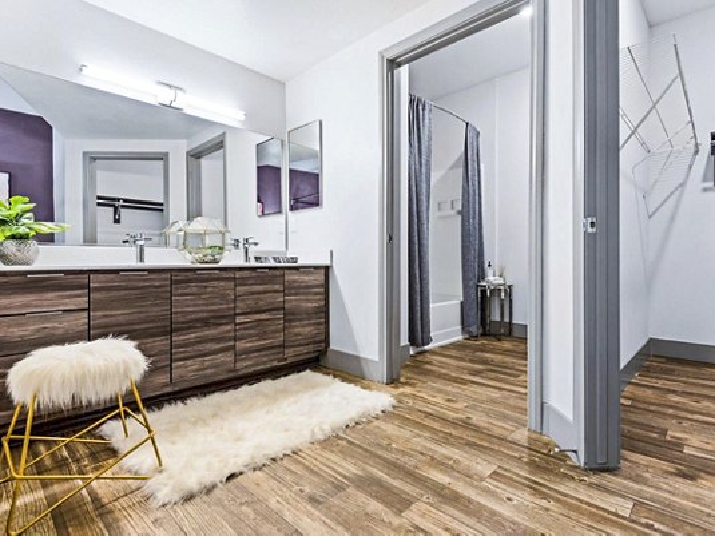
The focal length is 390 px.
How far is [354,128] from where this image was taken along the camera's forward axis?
2660 mm

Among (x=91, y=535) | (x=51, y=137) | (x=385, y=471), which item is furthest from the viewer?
(x=51, y=137)

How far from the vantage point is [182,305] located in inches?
82.1

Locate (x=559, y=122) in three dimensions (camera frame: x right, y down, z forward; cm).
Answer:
(88, -63, 165)

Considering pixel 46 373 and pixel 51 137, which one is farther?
pixel 51 137

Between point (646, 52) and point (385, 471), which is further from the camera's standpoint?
point (646, 52)

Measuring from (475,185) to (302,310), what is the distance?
2.22 meters

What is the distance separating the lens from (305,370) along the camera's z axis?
2739 millimetres

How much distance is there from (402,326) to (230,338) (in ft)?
4.13

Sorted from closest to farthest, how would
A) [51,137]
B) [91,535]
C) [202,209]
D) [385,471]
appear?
1. [91,535]
2. [385,471]
3. [51,137]
4. [202,209]

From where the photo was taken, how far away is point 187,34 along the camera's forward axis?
8.29 ft

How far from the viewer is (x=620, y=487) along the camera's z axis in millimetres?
1292

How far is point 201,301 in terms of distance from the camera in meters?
2.16

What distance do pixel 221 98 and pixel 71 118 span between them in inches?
37.4

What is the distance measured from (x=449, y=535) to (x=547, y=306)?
3.49 ft

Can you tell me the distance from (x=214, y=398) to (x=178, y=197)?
1333 millimetres

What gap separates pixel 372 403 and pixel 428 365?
939 mm

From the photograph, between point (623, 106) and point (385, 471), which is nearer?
point (385, 471)

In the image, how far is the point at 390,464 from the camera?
4.86ft

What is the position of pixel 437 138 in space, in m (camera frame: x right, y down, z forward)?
(0.89, -1.44, 4.25)

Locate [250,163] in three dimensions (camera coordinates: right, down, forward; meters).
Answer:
(-0.82, -0.81, 3.01)

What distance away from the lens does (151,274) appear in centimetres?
199

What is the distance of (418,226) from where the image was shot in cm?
319
